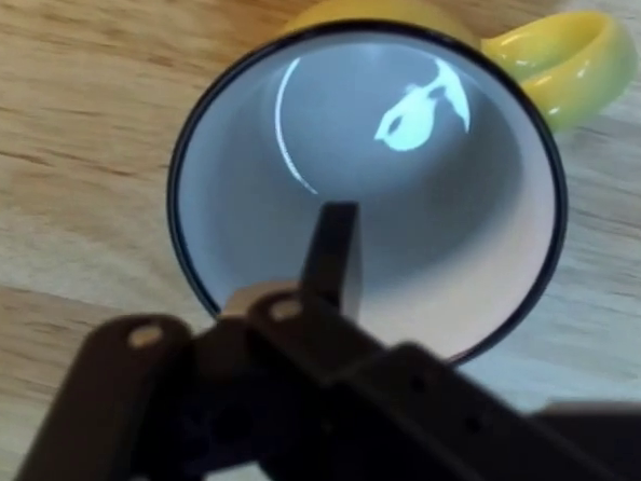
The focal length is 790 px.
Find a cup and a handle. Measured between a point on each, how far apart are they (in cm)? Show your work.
Cup: pixel (387, 113), depth ≈ 26.4 cm
Handle: pixel (570, 81), depth ≈ 19.8 cm
Offset in the image plane ≈ 4.9 cm
Depth offset = 26.4 - 19.8 = 6.6 cm
Straight-line distance = sqrt(offset in the image plane^2 + depth offset^2) = sqrt(4.9^2 + 6.6^2) = 8.2 cm
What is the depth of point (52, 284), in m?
0.289
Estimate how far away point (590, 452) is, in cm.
8.7
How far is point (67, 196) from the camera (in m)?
0.278
